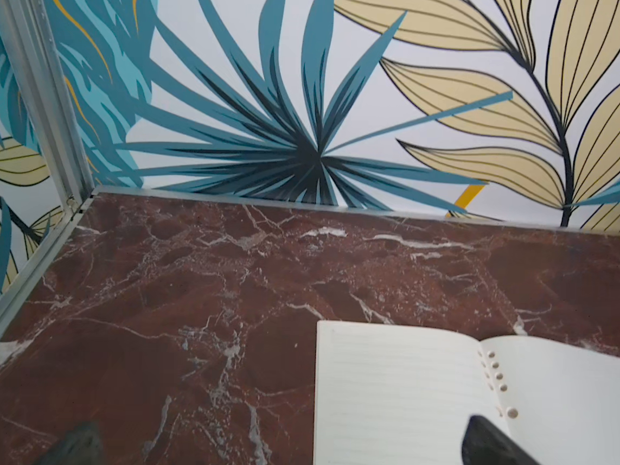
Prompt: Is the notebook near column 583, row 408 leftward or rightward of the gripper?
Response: Right

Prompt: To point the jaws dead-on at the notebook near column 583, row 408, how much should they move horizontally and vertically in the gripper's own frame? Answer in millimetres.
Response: 245 mm right / 168 mm down

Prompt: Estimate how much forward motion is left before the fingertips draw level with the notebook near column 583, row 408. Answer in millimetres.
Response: 137 mm

